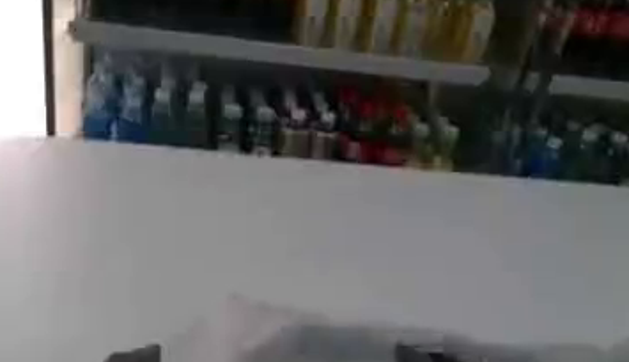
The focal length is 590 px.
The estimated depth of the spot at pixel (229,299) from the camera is 0.3 metres.
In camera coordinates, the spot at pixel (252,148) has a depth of 1.3 metres.
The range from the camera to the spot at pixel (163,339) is 0.3 metres.
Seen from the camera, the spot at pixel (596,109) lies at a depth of 1.6 metres.
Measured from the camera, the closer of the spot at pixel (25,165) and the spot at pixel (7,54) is the spot at pixel (25,165).
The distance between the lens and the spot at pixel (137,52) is 1.4 metres.
